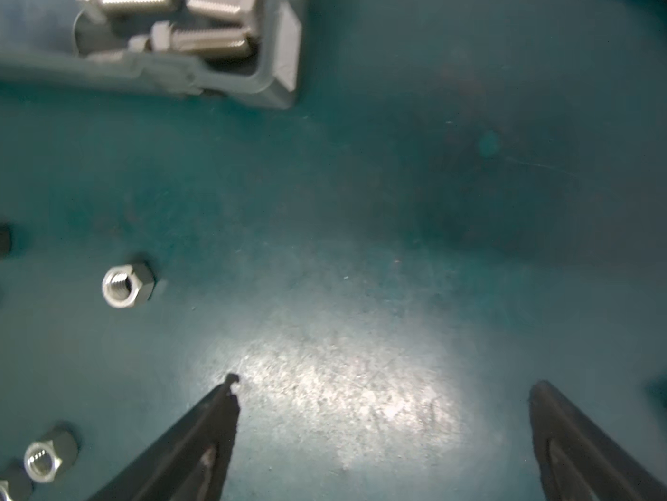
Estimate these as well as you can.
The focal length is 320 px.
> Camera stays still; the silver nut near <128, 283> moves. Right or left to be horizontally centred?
Right
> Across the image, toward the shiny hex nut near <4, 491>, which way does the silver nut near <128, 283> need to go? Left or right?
Left
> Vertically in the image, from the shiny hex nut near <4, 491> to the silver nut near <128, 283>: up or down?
Up
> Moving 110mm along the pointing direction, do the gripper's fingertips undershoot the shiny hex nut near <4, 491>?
No
